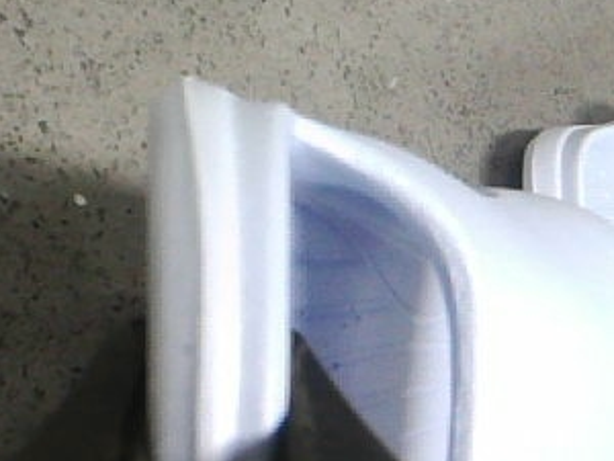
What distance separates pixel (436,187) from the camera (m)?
0.148 m
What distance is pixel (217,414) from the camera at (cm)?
10.0 cm
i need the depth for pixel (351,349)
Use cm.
16.3 cm
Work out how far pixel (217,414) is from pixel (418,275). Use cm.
6.5 cm
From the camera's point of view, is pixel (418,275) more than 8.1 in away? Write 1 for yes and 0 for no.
0
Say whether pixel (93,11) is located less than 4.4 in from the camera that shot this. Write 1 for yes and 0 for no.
0
